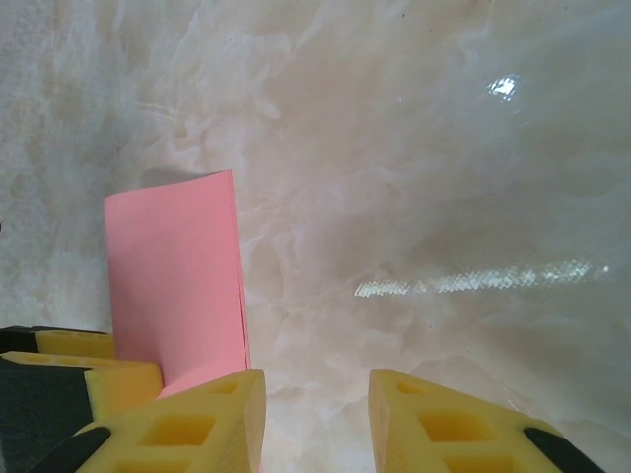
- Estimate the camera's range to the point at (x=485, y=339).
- approximately 10.9 cm
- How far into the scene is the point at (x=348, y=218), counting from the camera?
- approximately 13.9 cm
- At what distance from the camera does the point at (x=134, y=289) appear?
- approximately 19.3 cm
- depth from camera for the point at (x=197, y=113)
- approximately 20.0 cm
